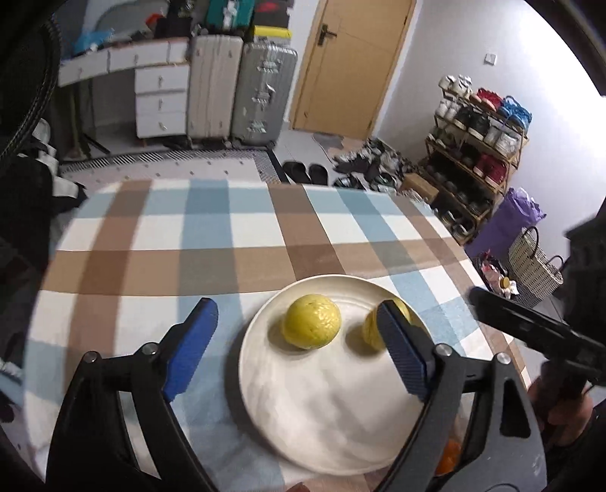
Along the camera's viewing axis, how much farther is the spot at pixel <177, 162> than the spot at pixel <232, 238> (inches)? 36.2 inches
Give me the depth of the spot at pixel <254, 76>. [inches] 44.7 inches
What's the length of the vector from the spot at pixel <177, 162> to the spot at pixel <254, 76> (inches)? 27.3 inches
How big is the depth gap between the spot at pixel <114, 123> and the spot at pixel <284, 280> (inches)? 40.7 inches
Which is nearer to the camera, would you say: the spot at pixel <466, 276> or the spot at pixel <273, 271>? the spot at pixel <273, 271>
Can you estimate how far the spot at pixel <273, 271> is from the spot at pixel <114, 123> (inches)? 79.9 inches
